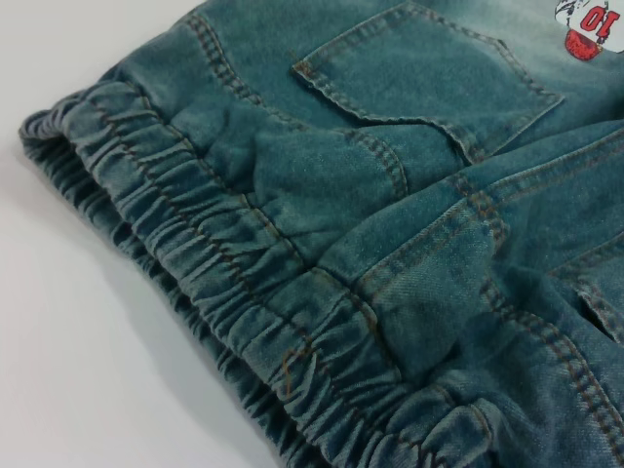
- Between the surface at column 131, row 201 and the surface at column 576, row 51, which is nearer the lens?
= surface at column 131, row 201
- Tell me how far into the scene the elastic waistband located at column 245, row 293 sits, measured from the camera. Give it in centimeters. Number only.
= 21.3
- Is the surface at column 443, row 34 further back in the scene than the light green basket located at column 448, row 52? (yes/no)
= not visible
